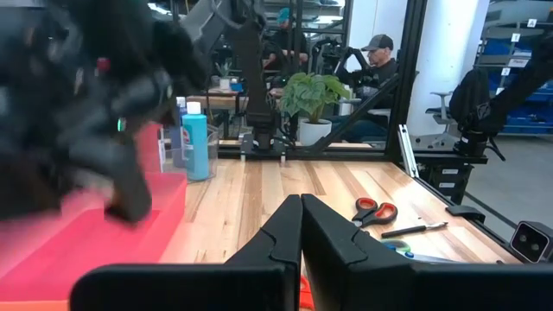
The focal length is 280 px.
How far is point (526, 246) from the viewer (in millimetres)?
384

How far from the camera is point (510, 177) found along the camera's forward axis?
3126 millimetres

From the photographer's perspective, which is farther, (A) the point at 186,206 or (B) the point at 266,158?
(B) the point at 266,158

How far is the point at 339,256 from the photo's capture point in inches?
2.47

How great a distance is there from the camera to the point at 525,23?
11.739ft

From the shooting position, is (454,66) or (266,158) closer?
(266,158)

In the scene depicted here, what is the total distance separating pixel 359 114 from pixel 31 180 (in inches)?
27.39

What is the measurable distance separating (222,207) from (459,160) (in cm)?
68.4

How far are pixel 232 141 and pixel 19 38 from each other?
704 millimetres

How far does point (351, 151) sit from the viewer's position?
2.672ft

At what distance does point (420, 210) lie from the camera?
0.528 meters

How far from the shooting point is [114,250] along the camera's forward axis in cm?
38.9

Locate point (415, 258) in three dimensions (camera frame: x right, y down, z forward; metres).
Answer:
(0.187, 0.136, 0.380)

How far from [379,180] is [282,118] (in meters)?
0.350

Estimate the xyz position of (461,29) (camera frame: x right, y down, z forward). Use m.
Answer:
(2.176, -1.530, 3.287)

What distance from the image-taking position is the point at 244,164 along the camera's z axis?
73.4cm

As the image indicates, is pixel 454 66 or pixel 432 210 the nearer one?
pixel 432 210

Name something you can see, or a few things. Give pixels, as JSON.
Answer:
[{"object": "person", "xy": [377, 55]}]
